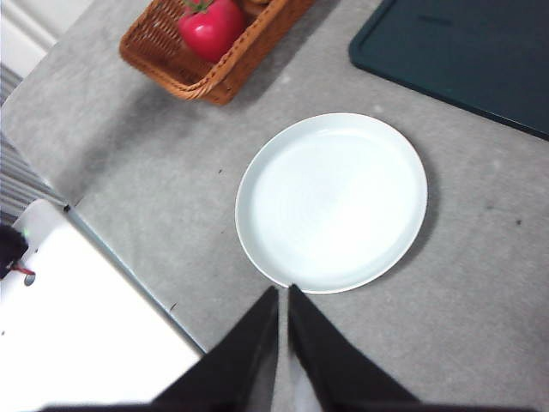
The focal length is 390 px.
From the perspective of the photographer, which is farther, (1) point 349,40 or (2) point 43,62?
(2) point 43,62

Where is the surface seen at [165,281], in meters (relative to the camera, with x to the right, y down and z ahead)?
(-0.125, 0.083, 0.420)

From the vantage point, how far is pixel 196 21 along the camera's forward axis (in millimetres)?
457

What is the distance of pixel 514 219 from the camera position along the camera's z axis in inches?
12.48

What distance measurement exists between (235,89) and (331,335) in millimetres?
433

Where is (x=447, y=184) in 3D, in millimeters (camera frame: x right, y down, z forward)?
(149, -18, 347)

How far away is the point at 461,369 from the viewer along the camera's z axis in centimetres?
29.1

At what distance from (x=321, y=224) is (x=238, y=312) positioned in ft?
0.385

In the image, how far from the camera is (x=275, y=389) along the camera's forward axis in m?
0.336

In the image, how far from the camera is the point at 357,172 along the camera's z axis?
0.381 metres

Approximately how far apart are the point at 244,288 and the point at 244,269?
0.062 ft

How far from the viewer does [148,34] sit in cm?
52.3

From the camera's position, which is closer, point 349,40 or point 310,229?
point 310,229

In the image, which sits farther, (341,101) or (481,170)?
(341,101)

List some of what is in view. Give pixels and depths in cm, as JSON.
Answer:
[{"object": "dark flat tray", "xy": [467, 51], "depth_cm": 38.6}, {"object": "brown wicker basket", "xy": [167, 60], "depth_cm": 54.5}, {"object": "red tomato", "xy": [212, 26], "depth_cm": 45.5}]

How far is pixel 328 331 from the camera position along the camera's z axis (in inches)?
3.56

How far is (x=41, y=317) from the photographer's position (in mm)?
462

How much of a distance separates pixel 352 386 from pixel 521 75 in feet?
1.260
